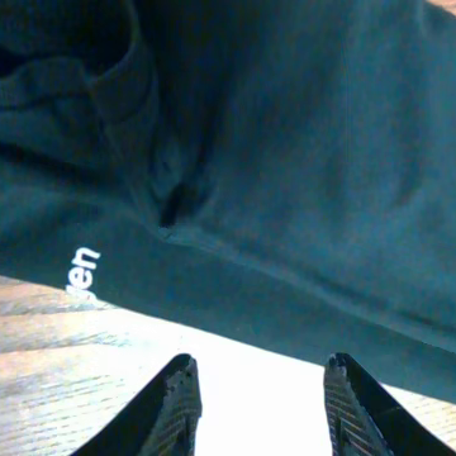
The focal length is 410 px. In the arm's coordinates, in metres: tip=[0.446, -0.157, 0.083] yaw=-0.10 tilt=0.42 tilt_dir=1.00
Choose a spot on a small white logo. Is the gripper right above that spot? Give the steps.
Small white logo: pixel (80, 276)
Where the gripper would land: (220, 288)
Error right in the image ≈ -0.058 m
Error up in the image ≈ 0.007 m
Image right, in the arm's axes = (cos(yaw), sin(yaw)) = (cos(-0.10), sin(-0.10)) = (0.995, -0.100)
Image up, in the arm's axes = (-sin(yaw), cos(yaw)) = (0.100, 0.995)
Move = error right · image right + error up · image up = -0.058 · (0.995, -0.100) + 0.007 · (0.100, 0.995) = (-0.057, 0.013) m
Target = tip + move = (0.446, -0.157) + (-0.057, 0.013) = (0.389, -0.144) m
Distance to move = √((-0.057)² + 0.013²) = 0.058 m
Lined up (within 0.02 m)? 0.058 ≥ 0.02, so no
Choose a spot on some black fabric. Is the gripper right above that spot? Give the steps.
Black fabric: pixel (312, 183)
Where the gripper would land: (220, 288)
Error right in the image ≈ 0.038 m
Error up in the image ≈ 0.047 m
Image right, in the arm's axes = (cos(yaw), sin(yaw)) = (cos(-0.10), sin(-0.10)) = (0.995, -0.100)
Image up, in the arm's axes = (-sin(yaw), cos(yaw)) = (0.100, 0.995)
Move = error right · image right + error up · image up = 0.038 · (0.995, -0.100) + 0.047 · (0.100, 0.995) = (0.043, 0.043) m
Target = tip + move = (0.446, -0.157) + (0.043, 0.043) = (0.489, -0.114) m
Distance to move = √(0.043² + 0.043²) = 0.061 m
Lined up (within 0.02 m)? 0.061 ≥ 0.02, so no
